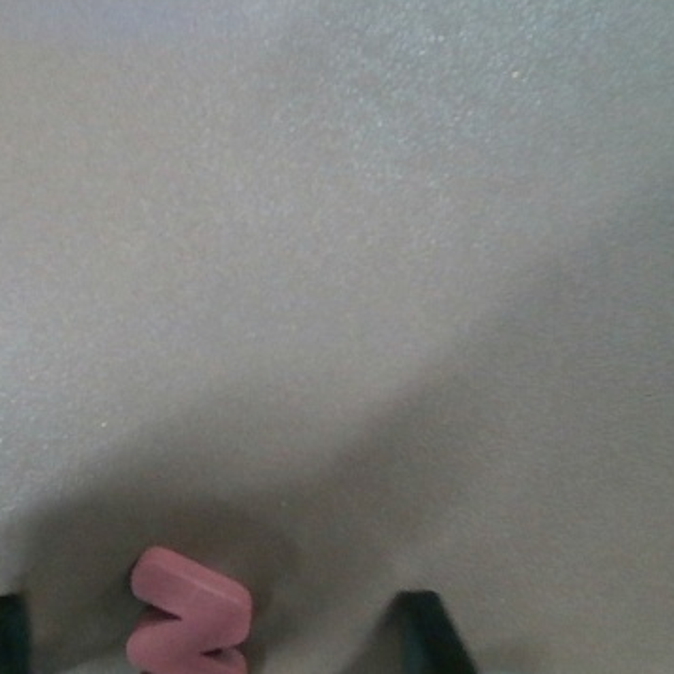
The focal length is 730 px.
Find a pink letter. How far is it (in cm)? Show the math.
Position in the image: (187, 667)
Edges: (127, 639), (242, 648)
Size in the image = √((242 - 127)² + (648 - 639)²) = 115 px
True size ≈ 2.4 cm
Depth = focal length · true size / size in the image = 730 · 2.4 / 115 = 15.2 cm
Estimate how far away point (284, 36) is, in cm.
13.9
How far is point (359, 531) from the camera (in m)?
0.148
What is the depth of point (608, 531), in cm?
14.6
